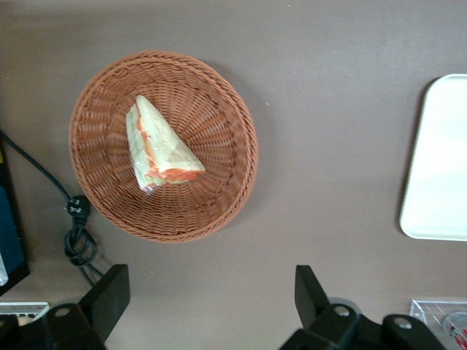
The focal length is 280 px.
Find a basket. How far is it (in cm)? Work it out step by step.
Pixel: (233, 117)
Edge pixels: (163, 52), (163, 241)
Apparent span = 241 - 52 = 189 px
Real span ~ 29.1 cm
Distance = focal length * real span / apparent span = 280 * 29.1 / 189 = 43.1 cm
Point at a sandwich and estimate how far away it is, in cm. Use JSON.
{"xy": [161, 146], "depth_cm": 38.5}
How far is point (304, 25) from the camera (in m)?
0.413
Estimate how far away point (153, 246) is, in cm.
53.5
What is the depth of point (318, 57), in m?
0.423
